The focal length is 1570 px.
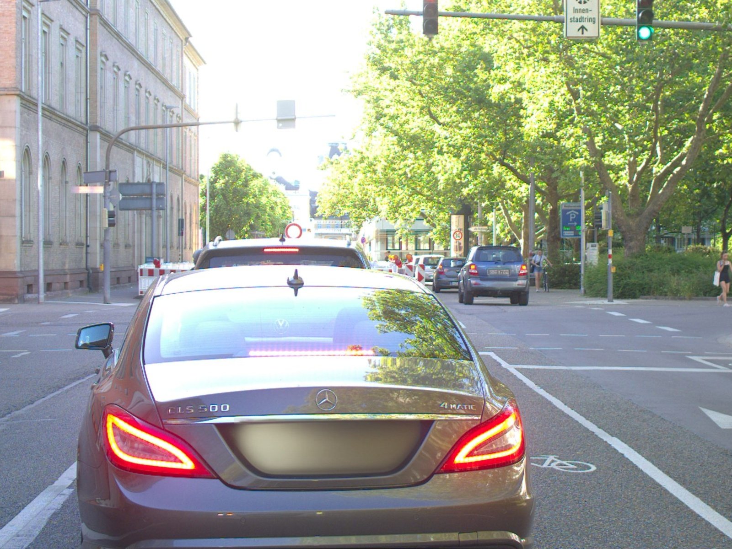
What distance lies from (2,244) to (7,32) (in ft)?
19.5

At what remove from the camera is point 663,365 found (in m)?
21.5

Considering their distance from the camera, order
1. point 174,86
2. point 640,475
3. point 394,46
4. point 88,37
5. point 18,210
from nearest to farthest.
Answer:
point 640,475 → point 18,210 → point 88,37 → point 394,46 → point 174,86

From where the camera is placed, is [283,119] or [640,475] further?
[283,119]

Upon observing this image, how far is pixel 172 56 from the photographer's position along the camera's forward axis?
249 ft

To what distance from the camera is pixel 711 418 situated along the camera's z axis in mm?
14950

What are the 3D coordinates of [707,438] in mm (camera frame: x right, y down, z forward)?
(2893, 1380, 13306)

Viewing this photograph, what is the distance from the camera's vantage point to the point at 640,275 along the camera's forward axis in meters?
51.5

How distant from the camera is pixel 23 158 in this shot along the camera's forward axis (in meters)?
44.2

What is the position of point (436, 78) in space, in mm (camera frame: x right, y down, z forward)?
(3165, -8745, 70632)

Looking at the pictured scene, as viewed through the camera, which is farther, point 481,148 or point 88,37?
point 481,148

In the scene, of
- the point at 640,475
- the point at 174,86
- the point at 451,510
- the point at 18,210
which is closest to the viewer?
the point at 451,510

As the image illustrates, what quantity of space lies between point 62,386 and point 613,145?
38913mm

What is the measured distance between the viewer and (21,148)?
44.2 m

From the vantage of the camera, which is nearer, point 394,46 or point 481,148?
point 394,46

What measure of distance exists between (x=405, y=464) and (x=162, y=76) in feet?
222

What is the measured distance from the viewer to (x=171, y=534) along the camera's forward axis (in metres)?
5.60

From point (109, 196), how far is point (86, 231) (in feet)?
11.1

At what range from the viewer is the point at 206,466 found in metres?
5.63

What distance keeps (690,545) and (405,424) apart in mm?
3104

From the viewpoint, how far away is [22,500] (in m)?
9.63

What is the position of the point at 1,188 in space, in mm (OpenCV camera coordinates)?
(-10322, -2415, 44286)

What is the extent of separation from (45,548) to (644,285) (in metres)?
44.2
